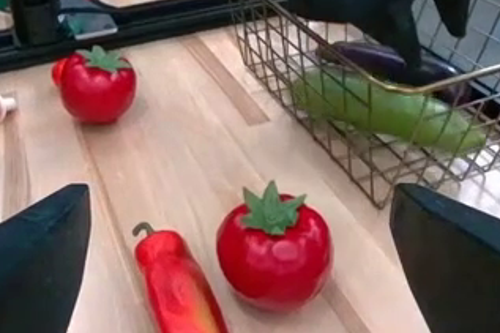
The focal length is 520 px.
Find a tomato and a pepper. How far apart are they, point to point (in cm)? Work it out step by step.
Tomato: at (273, 239), depth ≈ 28.6 cm
Pepper: at (182, 300), depth ≈ 28.7 cm
Gap in the image plane ≈ 6.2 cm
Depth gap = 28.7 - 28.6 = 0.1 cm
Straight-line distance = √(gap in the image plane² + depth gap²) = √(6.2² + 0.1²) = 6.2 cm
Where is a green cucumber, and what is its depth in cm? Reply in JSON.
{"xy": [409, 117], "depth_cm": 40.4}
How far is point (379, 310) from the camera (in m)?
0.315
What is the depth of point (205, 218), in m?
0.383
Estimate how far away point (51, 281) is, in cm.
8.0
